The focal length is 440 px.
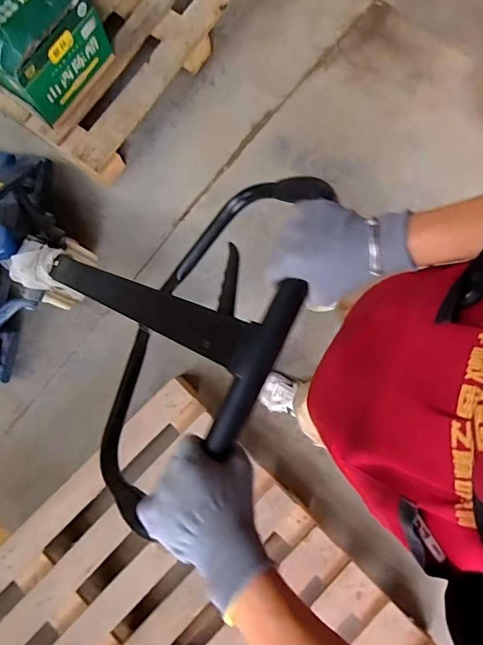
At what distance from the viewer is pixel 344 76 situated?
1427mm

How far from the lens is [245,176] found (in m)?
1.407

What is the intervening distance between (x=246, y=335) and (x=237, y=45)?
1.453 m

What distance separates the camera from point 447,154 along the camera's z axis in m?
1.387

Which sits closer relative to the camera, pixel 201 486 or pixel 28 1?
pixel 201 486

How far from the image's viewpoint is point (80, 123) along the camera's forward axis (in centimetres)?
137.9

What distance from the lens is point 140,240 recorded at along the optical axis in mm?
1401

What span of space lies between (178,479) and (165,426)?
2.738 feet

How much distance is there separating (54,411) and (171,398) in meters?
0.356

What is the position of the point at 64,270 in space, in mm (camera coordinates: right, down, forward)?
(-336, -100, 838)

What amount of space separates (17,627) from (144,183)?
4.137ft

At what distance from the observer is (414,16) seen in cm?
144.4

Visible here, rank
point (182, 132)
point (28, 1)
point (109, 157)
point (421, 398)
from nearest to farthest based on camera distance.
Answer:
point (421, 398) → point (28, 1) → point (109, 157) → point (182, 132)

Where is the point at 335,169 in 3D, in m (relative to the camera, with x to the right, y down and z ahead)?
(0.284, -0.468, 1.310)

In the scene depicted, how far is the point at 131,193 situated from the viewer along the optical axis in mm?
1400

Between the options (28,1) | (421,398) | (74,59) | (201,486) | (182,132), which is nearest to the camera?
(201,486)

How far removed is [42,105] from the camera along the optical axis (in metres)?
1.189

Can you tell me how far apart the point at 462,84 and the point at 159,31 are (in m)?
1.017

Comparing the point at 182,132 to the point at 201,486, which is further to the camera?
the point at 182,132

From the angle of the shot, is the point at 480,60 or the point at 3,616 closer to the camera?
the point at 3,616

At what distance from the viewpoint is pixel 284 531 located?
3.861 ft

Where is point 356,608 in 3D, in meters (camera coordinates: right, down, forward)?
(0.293, 0.721, 1.168)

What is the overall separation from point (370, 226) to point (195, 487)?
26.7cm
